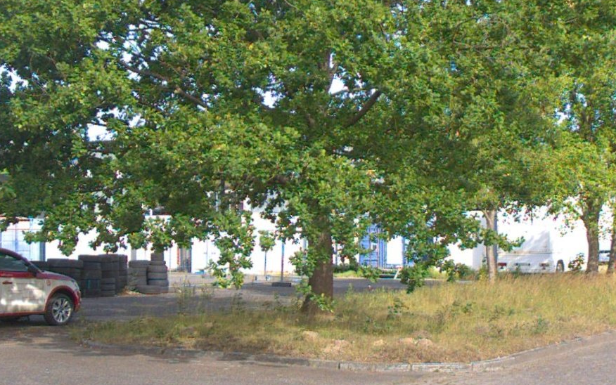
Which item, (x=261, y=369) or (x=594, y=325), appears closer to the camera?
(x=261, y=369)

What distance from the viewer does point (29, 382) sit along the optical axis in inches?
503

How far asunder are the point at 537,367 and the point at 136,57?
839 centimetres

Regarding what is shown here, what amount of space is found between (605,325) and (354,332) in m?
6.38

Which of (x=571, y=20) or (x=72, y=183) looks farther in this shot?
(x=72, y=183)

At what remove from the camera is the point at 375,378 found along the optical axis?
13926mm

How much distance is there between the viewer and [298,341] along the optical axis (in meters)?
16.1

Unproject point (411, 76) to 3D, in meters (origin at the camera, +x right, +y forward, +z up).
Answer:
(1.25, 13.83, 1.34)

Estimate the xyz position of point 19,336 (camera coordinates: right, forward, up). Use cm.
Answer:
(-482, 1893, -230)

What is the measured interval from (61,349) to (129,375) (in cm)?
411

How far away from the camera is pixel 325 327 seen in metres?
17.5

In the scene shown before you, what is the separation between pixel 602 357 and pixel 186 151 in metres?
7.34

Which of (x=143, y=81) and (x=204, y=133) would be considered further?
(x=143, y=81)

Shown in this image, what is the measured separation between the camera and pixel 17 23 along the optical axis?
49.5 feet

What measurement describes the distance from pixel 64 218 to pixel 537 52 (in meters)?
7.07

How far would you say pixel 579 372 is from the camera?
1452cm

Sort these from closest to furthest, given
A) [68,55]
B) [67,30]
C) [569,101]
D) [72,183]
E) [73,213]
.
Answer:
[67,30]
[72,183]
[68,55]
[73,213]
[569,101]

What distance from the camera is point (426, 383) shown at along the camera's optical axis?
1385cm

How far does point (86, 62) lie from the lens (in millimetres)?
15389

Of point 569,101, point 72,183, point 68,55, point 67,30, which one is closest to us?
point 67,30

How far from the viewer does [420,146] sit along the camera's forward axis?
704 inches

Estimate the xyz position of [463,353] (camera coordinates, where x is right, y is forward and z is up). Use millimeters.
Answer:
(2144, 15555, -2124)

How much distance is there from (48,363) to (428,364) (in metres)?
5.01
